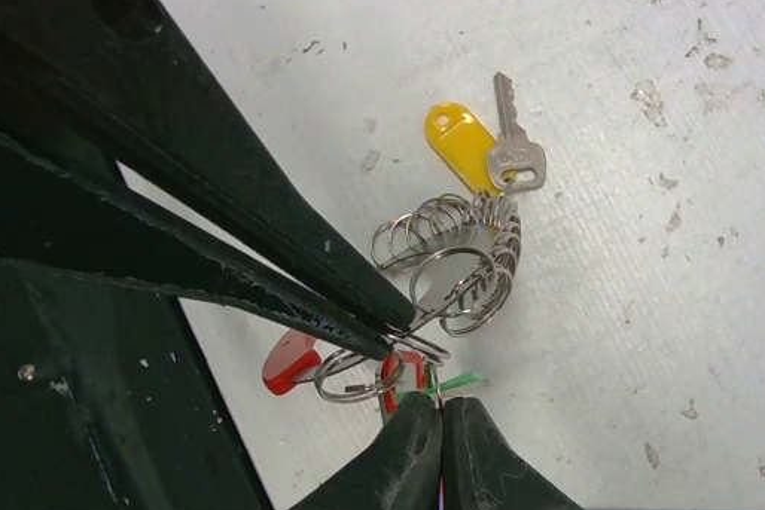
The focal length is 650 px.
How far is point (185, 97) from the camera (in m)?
0.090
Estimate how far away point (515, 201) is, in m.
0.277
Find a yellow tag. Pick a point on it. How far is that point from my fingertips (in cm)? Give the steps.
Where the fingertips would meet: pixel (440, 405), depth ~ 14.9 cm
Yellow tag: pixel (460, 140), depth ~ 27.6 cm
Ahead = object depth - fingertip depth = 27.6 - 14.9 = 12.7 cm
Right of the fingertips ~ 0.6 cm
Down from the fingertips ~ -9.7 cm
Total distance = sqrt(ahead**2 + right**2 + down**2) = sqrt(12.7**2 + 0.6**2 + (-9.7)**2) = 16.0 cm
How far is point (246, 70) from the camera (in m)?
0.298
